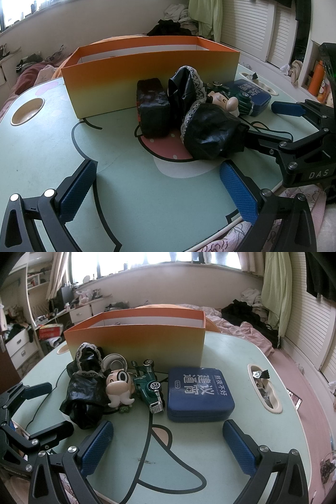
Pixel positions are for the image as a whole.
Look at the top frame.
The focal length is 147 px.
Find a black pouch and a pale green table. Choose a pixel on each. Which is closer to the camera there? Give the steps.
Black pouch: at (153, 112), depth ≈ 12.2 cm
Pale green table: at (38, 127), depth ≈ 15.5 cm
Comparison: 12.2 < 15.5
Answer: black pouch
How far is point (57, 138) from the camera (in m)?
0.140
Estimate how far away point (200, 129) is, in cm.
11.0
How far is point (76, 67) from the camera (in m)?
0.127
